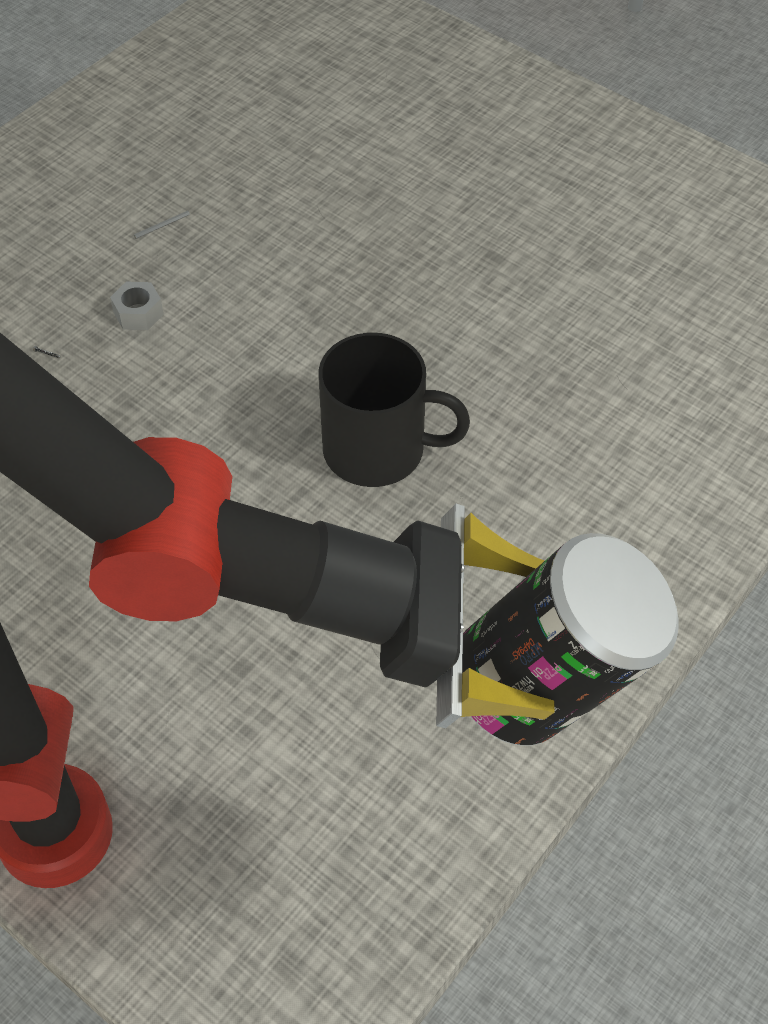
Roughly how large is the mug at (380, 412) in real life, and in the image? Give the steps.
Physical size ≈ 11.8 cm
Edges: (335, 344), (416, 466)
Apparent size = √((416 − 335)² + (466 − 344)²) = 146 px
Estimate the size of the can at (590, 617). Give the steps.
Physical size ≈ 9.8 cm
Edges: (498, 681), (658, 571)
Apparent size = √((658 − 498)² + (681 − 571)²) = 194 px
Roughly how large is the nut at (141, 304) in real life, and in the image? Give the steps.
Physical size ≈ 4.0 cm
Edges: (113, 310), (160, 301)
Apparent size = √((160 − 113)² + (310 − 301)²) = 48 px
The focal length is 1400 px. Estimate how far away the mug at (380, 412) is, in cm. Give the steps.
Distance = focal length × physical size ÷ apparent size = 1400 × 11.8 ÷ 146 = 113.2 cm
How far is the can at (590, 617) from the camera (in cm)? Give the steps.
Distance = focal length × physical size ÷ apparent size = 1400 × 9.8 ÷ 194 = 70.7 cm
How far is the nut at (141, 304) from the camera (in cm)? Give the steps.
Distance = focal length × physical size ÷ apparent size = 1400 × 4.0 ÷ 48 = 116.7 cm
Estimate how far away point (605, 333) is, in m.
1.22
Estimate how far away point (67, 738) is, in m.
0.85
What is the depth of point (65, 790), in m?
0.88
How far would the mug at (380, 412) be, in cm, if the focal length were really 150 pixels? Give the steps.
Distance = focal length × physical size ÷ apparent size = 150 × 11.8 ÷ 146 = 12.1 cm
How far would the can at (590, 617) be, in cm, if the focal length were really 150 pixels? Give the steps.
Distance = focal length × physical size ÷ apparent size = 150 × 9.8 ÷ 194 = 7.6 cm
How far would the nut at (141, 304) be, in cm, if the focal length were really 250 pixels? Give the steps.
Distance = focal length × physical size ÷ apparent size = 250 × 4.0 ÷ 48 = 20.8 cm
